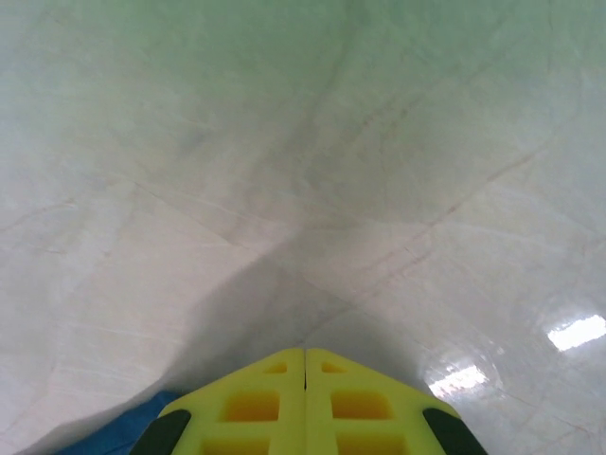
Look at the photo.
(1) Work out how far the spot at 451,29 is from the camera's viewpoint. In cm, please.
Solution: 10.0 centimeters
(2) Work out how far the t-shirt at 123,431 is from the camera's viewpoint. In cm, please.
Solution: 15.8 centimeters
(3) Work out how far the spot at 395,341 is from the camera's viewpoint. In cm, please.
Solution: 12.5 centimeters
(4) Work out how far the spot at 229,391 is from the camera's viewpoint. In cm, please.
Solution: 7.0 centimeters
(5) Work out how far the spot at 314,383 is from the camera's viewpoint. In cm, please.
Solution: 7.2 centimeters
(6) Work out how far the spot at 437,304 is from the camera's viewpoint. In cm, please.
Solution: 11.9 centimeters
